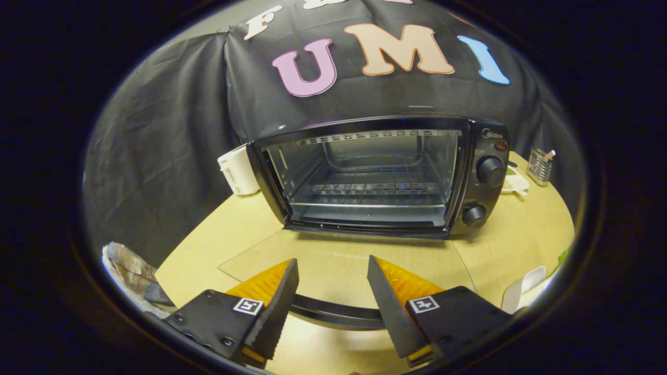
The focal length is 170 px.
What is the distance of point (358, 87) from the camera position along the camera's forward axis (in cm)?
51.3

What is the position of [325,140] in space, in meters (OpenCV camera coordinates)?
(-0.013, -0.068, 0.178)

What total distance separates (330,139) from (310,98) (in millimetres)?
576

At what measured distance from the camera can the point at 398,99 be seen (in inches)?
19.67

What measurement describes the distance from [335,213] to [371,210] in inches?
2.27

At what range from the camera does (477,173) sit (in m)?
0.136

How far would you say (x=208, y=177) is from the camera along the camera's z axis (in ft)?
2.022

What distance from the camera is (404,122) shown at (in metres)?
0.144

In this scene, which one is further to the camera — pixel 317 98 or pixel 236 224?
pixel 317 98

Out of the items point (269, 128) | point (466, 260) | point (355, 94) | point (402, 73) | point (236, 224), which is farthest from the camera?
point (269, 128)

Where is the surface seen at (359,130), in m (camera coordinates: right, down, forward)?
(0.023, -0.075, 0.162)

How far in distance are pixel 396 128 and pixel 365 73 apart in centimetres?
53.3

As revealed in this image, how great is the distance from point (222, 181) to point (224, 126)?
0.317 meters

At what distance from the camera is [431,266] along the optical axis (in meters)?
0.182

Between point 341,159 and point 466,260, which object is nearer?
point 466,260

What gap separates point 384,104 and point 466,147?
519mm

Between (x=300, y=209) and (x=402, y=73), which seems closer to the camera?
(x=300, y=209)

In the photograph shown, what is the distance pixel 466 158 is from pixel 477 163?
15 millimetres

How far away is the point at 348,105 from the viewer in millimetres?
578

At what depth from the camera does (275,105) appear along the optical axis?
64.0 cm

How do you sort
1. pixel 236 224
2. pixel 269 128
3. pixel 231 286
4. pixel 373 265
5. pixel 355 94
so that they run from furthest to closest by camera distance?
pixel 269 128 → pixel 355 94 → pixel 236 224 → pixel 231 286 → pixel 373 265

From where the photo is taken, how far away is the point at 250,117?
0.680 m

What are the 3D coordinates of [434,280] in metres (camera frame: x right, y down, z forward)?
(0.121, 0.124, 0.161)
